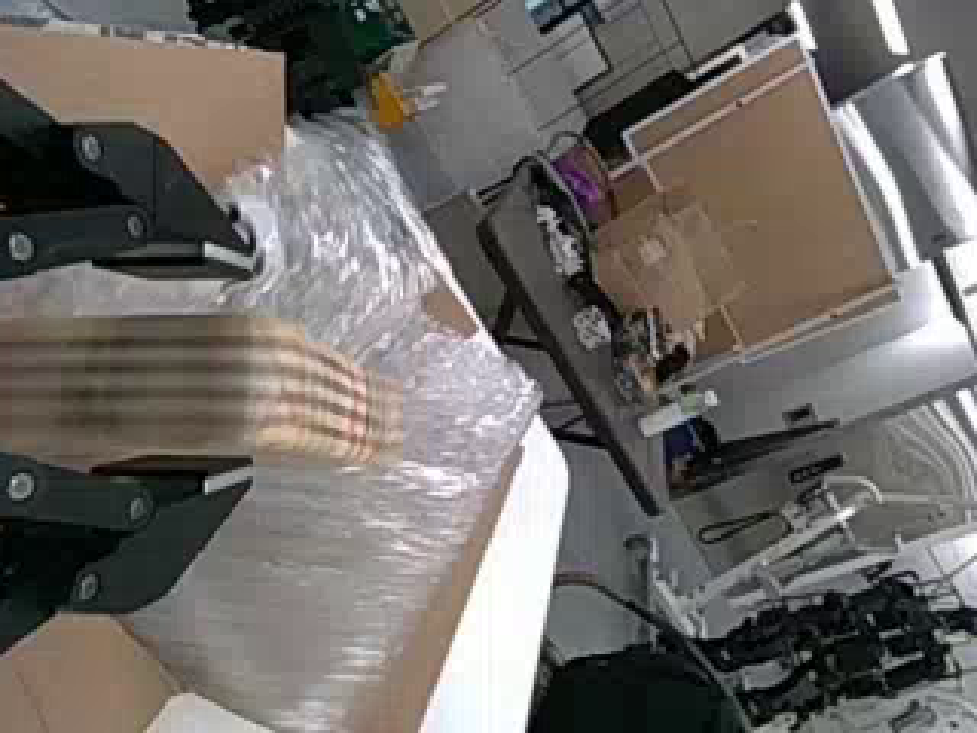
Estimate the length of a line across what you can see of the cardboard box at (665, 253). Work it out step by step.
True span: about 34.7 cm
Opposite edges: (636, 208), (703, 313)
Span in the image = sqrt((703 - 636)^2 + (313 - 208)^2) = 125 px
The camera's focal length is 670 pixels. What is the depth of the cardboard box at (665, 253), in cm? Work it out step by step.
Depth = focal length * true span / span in the image = 670 * 34.7 / 125 = 186.0 cm
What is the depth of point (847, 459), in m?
4.38
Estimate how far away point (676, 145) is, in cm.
321.8
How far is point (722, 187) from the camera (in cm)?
327.7
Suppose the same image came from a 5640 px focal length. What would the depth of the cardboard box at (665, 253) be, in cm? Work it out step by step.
Depth = focal length * true span / span in the image = 5640 * 34.7 / 125 = 1565.7 cm
